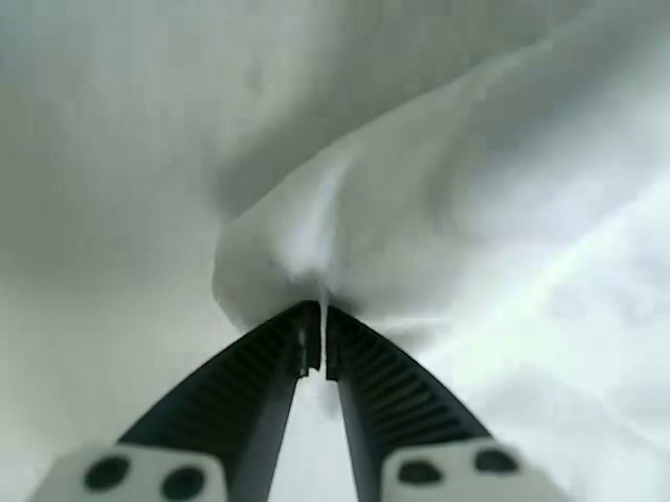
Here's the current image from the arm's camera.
distance from camera to the point at column 622, row 110	11 cm.
greater camera distance (the point at column 261, row 140, the point at column 380, row 398)	The point at column 261, row 140.
the point at column 496, row 387 depth value	15 cm.
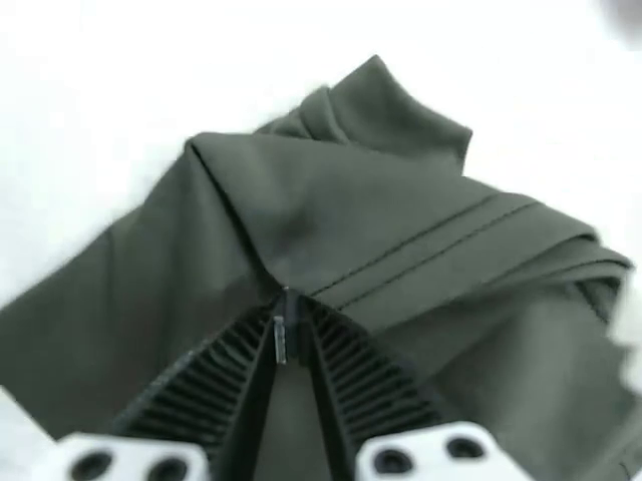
distance from camera to the point at column 194, row 252	14 cm.
greater camera distance (the point at column 151, row 392, the point at column 282, row 215)	The point at column 282, row 215.
the point at column 237, row 301 depth value	14 cm.
